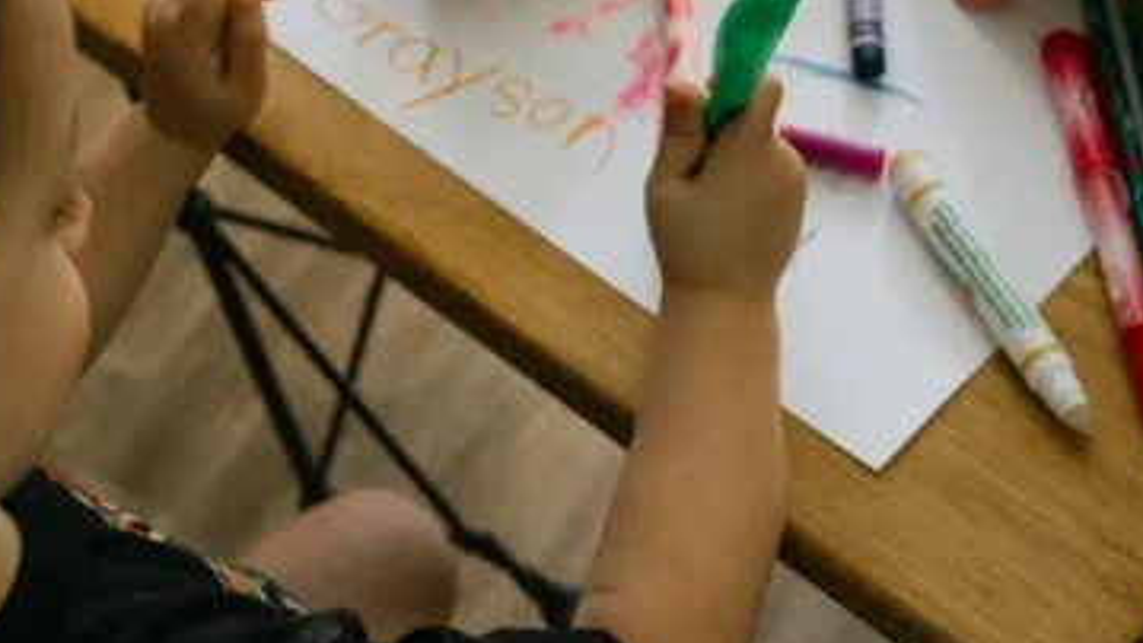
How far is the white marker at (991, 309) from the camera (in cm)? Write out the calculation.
Edge pixels: (890, 154), (1089, 428)
Real size across the line of sight: about 11.8 cm
Size in the image = sqrt((1089 - 890)^2 + (428 - 154)^2) = 339 px
Focal length: about 2170 px
Distance = focal length * real size / size in the image = 2170 * 11.8 / 339 = 75.5 cm
